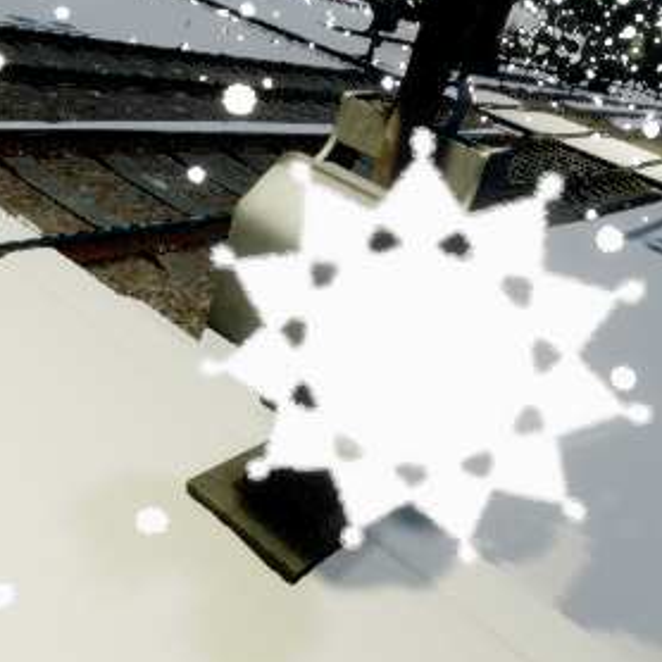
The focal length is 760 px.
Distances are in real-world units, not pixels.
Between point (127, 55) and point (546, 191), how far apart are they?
45.6 ft

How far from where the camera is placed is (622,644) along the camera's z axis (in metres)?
3.97

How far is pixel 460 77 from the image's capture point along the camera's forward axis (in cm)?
311

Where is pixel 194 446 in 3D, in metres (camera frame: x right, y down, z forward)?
(-0.67, 0.54, 4.08)

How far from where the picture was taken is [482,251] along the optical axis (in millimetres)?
236

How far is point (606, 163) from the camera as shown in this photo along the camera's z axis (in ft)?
57.9

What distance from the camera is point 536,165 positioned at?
15166mm

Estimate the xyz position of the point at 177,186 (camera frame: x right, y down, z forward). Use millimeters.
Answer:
(-1573, -1543, 7937)

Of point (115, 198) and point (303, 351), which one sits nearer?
point (303, 351)

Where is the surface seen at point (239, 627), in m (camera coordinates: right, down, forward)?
(-0.33, 1.10, 3.23)

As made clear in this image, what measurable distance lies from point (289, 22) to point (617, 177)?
13821 mm

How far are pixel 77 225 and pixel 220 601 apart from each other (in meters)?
4.05

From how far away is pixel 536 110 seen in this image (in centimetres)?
2261

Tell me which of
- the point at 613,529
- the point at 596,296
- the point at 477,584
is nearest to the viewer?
the point at 596,296

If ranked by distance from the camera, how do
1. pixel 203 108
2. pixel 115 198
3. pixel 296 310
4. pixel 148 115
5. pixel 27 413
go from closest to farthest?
pixel 296 310 < pixel 27 413 < pixel 115 198 < pixel 148 115 < pixel 203 108

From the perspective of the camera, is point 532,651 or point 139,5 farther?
point 139,5

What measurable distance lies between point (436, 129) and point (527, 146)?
14.5 m

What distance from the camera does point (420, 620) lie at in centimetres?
348

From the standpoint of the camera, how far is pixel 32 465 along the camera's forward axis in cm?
367

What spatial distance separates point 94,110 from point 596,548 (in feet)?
26.0

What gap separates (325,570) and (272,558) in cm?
24

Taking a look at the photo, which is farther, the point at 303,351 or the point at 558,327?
the point at 303,351

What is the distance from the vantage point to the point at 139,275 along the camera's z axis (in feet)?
19.4
